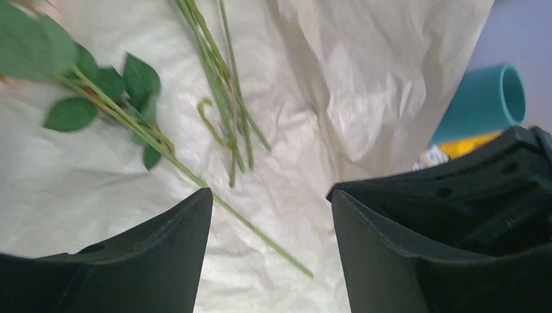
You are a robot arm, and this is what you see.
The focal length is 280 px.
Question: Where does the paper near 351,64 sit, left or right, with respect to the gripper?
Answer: right

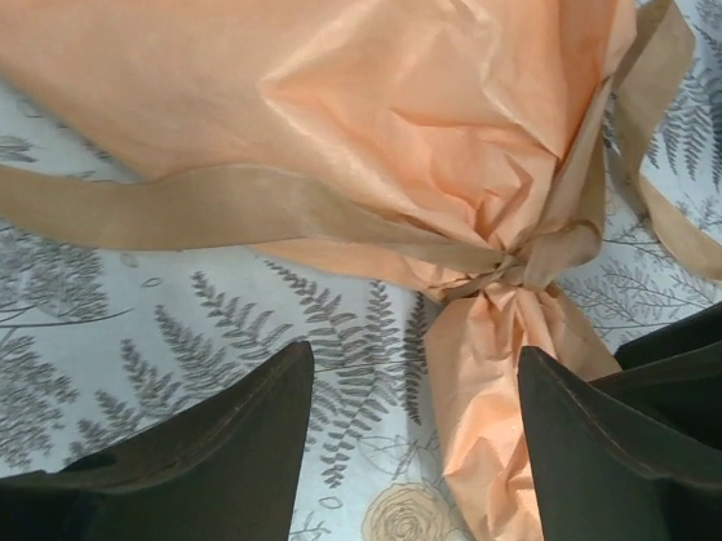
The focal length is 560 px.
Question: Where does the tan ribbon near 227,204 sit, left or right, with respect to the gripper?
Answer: left

